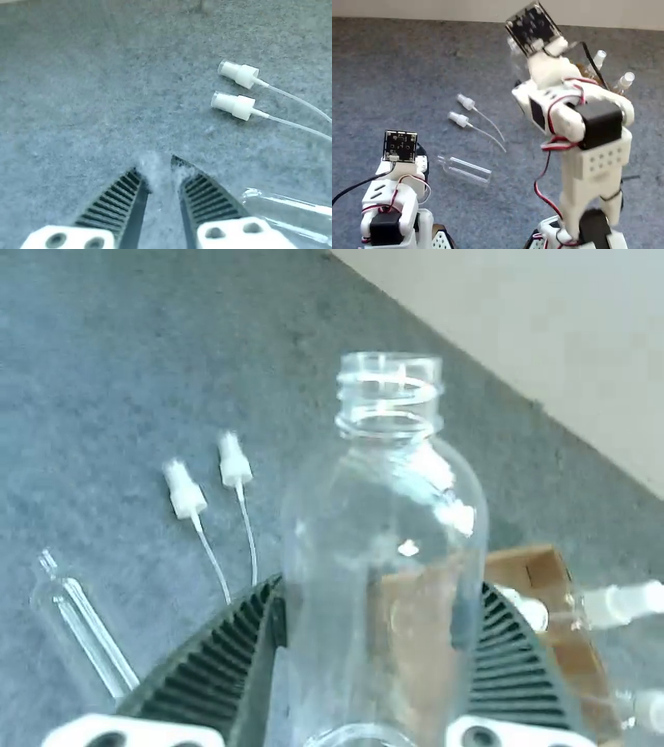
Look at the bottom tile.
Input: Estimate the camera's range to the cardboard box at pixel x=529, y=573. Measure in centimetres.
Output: Depth: 40.1 cm.
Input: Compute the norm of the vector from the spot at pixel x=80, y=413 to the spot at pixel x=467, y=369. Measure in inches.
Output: About 13.8 in, straight-line.
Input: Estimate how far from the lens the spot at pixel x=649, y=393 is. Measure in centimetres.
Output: I'd estimate 40.0 cm.
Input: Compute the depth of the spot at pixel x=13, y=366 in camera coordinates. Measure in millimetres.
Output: Roughly 366 mm.
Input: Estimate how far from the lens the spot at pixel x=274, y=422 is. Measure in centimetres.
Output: About 40.3 cm.
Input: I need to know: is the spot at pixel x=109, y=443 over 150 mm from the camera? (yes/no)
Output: yes
